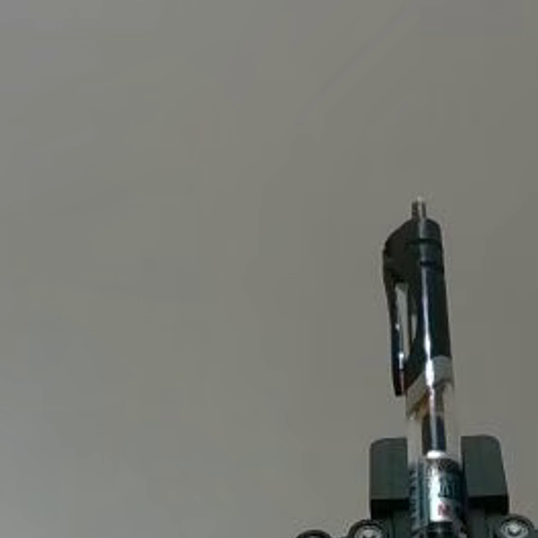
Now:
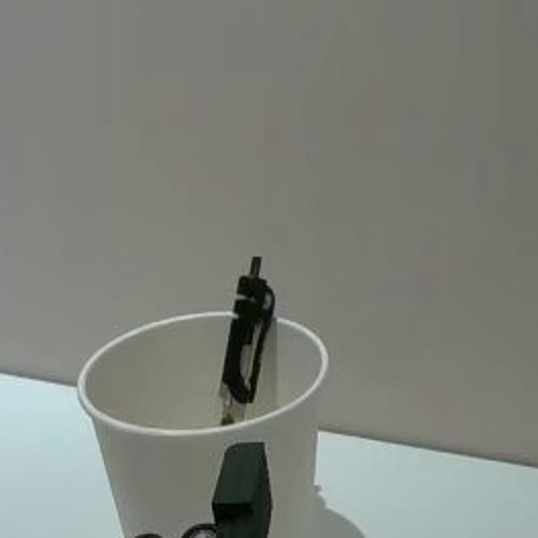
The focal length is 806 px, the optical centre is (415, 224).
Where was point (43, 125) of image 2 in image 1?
[182, 312]
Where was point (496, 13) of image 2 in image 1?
out of view
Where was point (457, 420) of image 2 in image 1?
out of view
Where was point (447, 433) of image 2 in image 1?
out of view
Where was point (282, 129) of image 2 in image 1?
[494, 389]
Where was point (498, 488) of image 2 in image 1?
out of view
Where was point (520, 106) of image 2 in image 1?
out of view
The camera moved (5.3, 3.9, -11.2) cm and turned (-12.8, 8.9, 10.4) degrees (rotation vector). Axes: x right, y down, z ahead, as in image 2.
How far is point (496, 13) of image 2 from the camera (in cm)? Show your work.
Match in image 1: out of view, so can't triangulate
Depth ≈ 34.8 cm
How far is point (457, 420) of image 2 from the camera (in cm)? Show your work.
Match in image 1: out of view, so can't triangulate
Depth ≈ 42.6 cm
